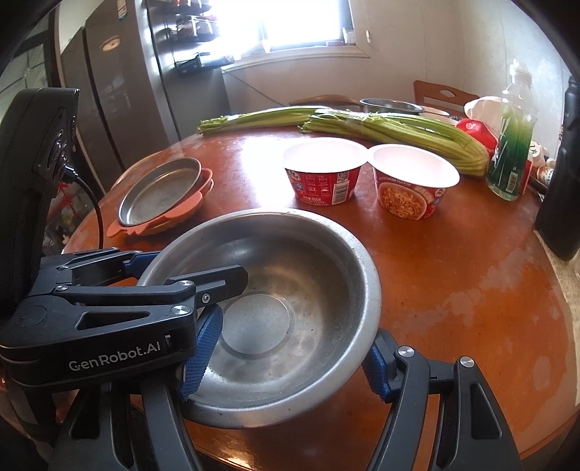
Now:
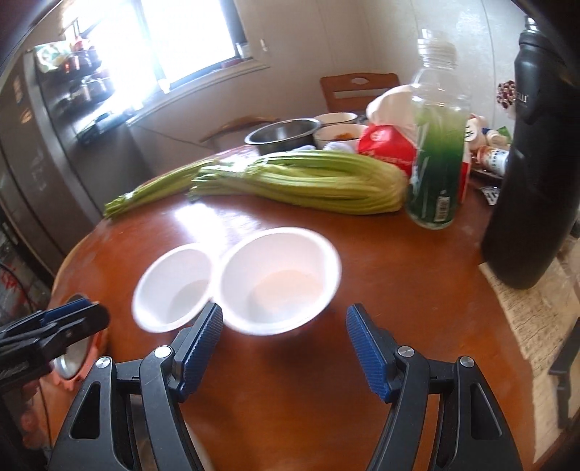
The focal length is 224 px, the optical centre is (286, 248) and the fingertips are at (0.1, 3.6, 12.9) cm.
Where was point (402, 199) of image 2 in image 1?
[485, 168]
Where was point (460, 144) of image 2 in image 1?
[527, 143]
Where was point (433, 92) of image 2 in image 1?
[515, 99]
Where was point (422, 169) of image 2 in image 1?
[502, 150]
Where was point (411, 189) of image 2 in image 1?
[493, 163]
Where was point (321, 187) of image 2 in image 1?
[430, 140]
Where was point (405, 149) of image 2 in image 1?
[489, 139]
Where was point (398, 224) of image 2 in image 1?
[479, 187]
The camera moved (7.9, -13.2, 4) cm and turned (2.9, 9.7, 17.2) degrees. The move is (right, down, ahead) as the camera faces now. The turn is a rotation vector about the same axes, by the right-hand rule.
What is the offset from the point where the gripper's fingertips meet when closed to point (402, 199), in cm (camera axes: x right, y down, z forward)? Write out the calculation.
In image 1: (485, 168)
Lens distortion: too large to triangulate
Depth ≈ 24.3 cm
Right of the camera ≈ 14.2 cm
Down from the camera ≈ -6.0 cm
Offset = (right, down, depth) - fingertips = (14.2, -6.0, 24.3) - (0.1, 3.6, 12.9) = (14.1, -9.6, 11.4) cm
Would the fingertips close on that exact spot? no
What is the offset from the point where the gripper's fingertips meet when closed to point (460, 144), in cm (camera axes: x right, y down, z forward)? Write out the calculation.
In image 1: (527, 143)
Lens distortion: too large to triangulate
Depth ≈ 15.3 cm
Right of the camera ≈ 17.2 cm
Down from the camera ≈ -10.3 cm
Offset = (right, down, depth) - fingertips = (17.2, -10.3, 15.3) - (0.1, 3.6, 12.9) = (17.1, -13.9, 2.4) cm
Would the fingertips close on that exact spot? no
